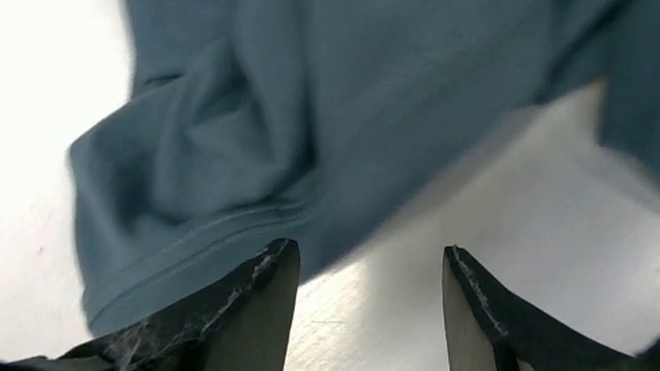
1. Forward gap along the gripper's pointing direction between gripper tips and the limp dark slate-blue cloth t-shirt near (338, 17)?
approx. 0.049 m
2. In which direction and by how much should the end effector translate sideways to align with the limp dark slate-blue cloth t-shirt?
left by 0.008 m
